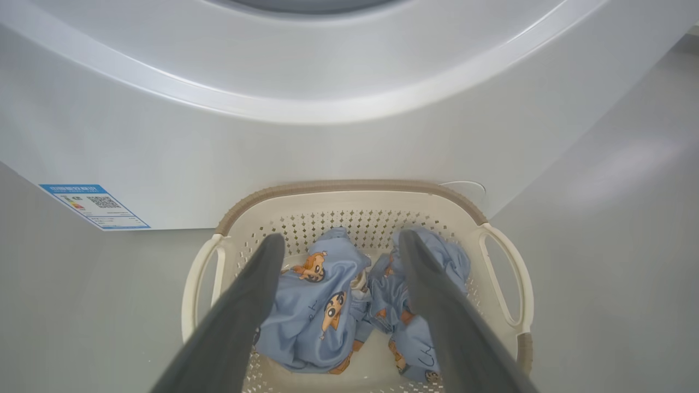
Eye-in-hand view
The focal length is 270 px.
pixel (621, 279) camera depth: 43.1 cm
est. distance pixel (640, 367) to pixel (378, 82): 53.4 cm
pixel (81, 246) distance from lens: 38.4 cm
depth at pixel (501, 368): 5.6 cm
